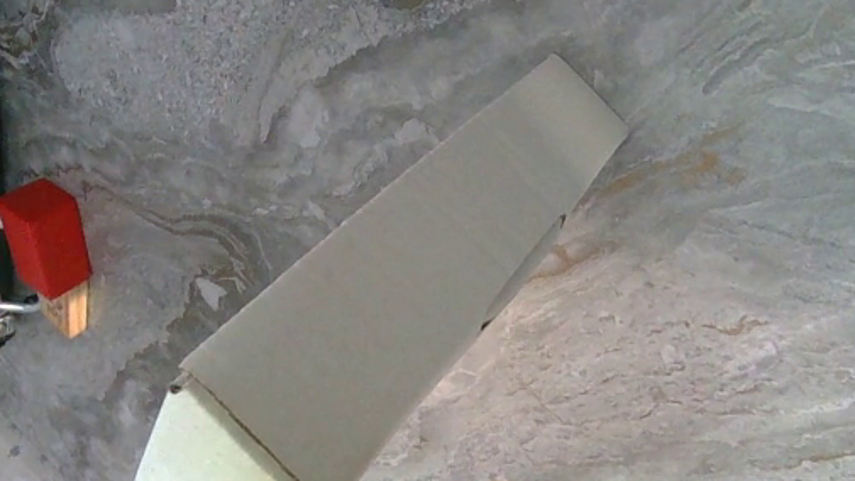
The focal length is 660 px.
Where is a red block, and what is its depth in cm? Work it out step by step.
Location: (41, 219)
Endpoints: (29, 183), (64, 292)
Size in pixels = sqrt((64 - 29)**2 + (292 - 183)**2) = 114 px
Actual size ~ 6.6 cm
Distance = focal length * actual size / size in pixels = 660 * 6.6 / 114 = 38.2 cm
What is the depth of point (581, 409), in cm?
22.9
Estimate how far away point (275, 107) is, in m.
0.237
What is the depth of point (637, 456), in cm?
22.6
